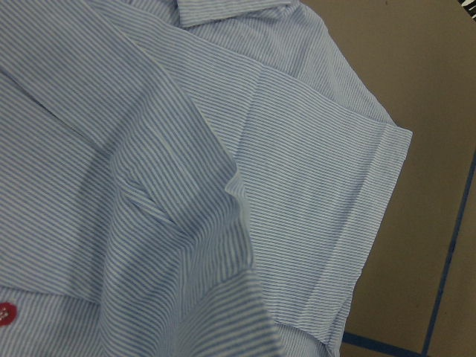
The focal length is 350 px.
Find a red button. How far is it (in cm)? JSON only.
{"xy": [7, 309], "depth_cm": 19.1}
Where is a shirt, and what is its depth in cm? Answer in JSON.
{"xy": [141, 230], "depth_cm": 21.6}
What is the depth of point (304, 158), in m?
0.296
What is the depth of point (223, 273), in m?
0.185
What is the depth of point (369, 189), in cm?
32.5
